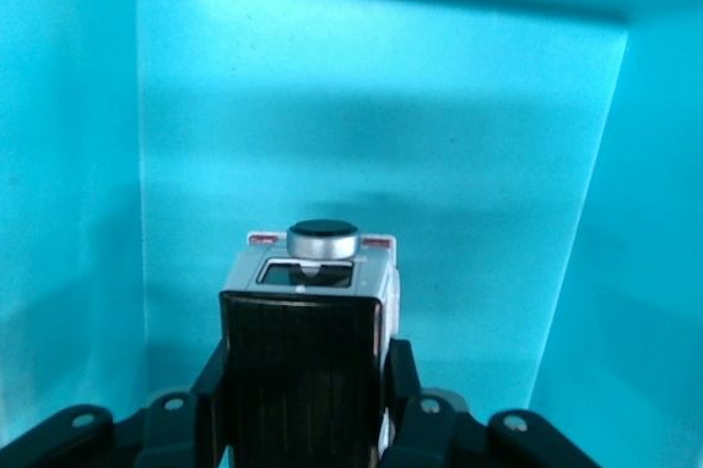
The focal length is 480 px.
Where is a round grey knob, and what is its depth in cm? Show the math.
Pixel: (323, 238)
Opposite edges: (287, 239), (358, 239)
Apparent span = 358 - 287 = 71 px
Actual span: about 2.1 cm
Depth = focal length * actual span / apparent span = 480 * 2.1 / 71 = 14.2 cm
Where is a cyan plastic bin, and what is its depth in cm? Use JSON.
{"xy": [495, 82], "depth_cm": 21.9}
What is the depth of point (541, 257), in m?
0.248
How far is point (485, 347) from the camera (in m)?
0.263
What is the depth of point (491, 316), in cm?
25.8
